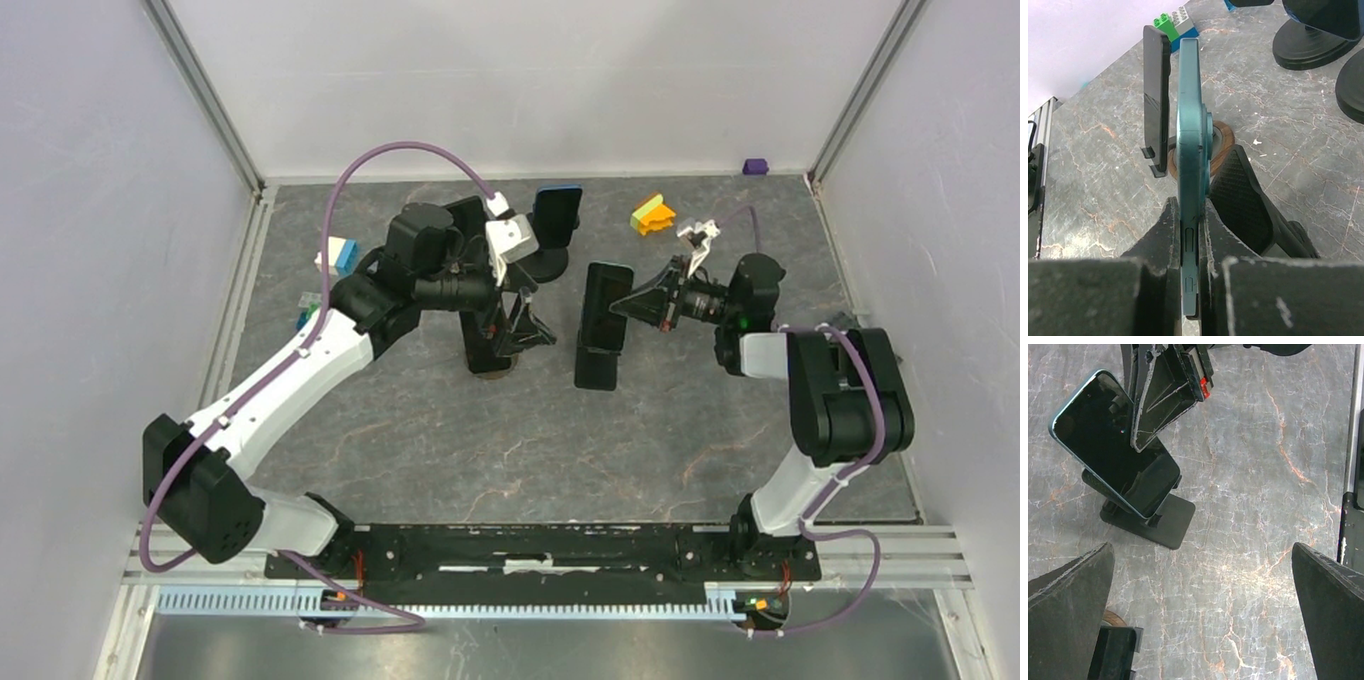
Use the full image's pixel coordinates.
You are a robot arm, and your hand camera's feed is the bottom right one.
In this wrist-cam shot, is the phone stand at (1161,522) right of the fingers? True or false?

false

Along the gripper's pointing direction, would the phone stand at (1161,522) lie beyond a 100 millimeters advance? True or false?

true

